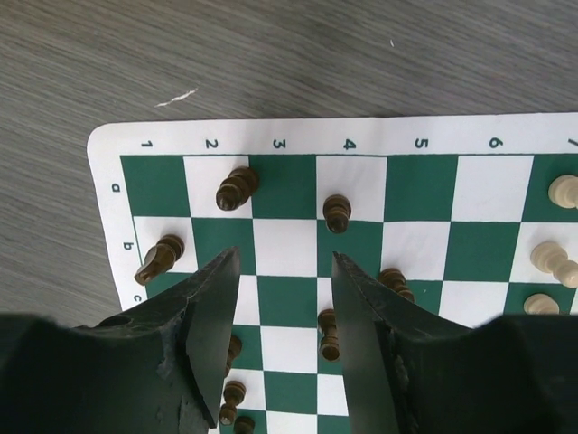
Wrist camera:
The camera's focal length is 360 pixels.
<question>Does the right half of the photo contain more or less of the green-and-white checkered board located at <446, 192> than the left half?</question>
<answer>more</answer>
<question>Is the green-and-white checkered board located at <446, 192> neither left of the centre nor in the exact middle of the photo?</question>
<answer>yes</answer>
